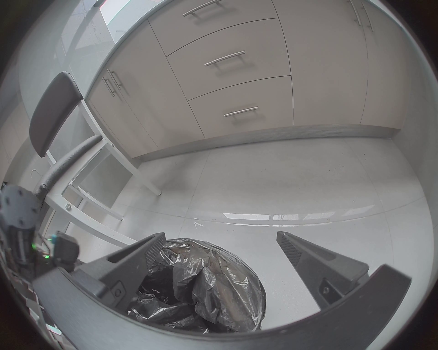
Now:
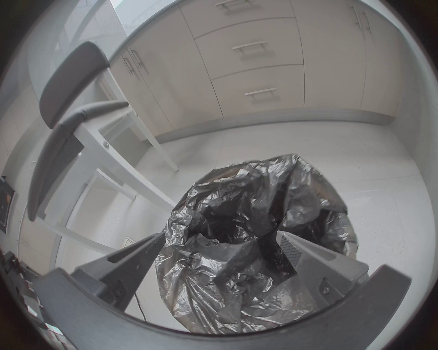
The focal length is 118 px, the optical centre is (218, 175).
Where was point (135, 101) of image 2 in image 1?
[120, 123]
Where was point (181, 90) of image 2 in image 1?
[160, 112]
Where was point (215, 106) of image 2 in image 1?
[195, 128]
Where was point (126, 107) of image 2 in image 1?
[101, 140]
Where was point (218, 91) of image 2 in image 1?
[196, 113]
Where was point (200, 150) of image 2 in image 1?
[183, 173]
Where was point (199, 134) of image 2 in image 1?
[185, 153]
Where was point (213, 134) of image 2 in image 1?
[198, 154]
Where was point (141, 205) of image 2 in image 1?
[126, 227]
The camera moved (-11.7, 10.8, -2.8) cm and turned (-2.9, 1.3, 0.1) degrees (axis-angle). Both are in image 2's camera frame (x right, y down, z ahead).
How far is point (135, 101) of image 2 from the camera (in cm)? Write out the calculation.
Match in image 1: (120, 123)
Lens distortion: too large to triangulate
Depth ≈ 62.1 cm
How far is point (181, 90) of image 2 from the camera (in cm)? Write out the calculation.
Match in image 1: (160, 112)
Lens distortion: too large to triangulate
Depth ≈ 55.3 cm
